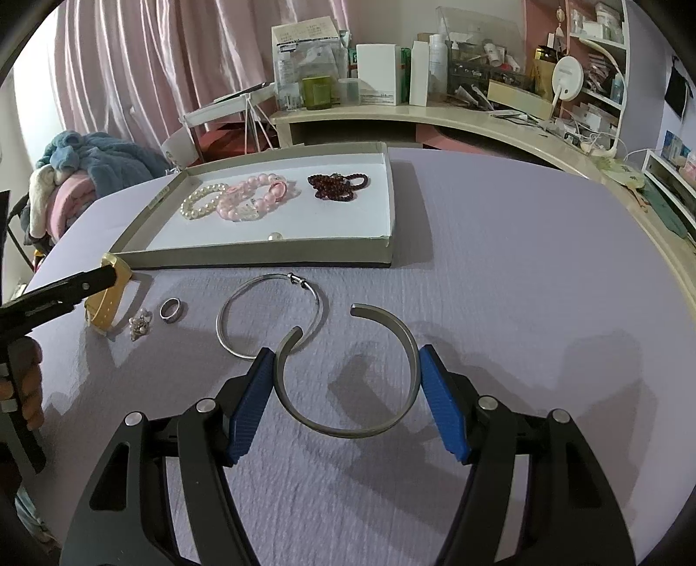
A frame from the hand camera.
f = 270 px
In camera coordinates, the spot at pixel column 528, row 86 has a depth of 61 cm.
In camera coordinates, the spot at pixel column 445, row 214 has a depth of 23 cm.
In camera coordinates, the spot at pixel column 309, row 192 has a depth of 27 cm.
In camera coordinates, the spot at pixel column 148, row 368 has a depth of 15 cm.
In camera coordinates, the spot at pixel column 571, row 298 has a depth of 16 cm.
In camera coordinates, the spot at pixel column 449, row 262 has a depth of 19 cm.
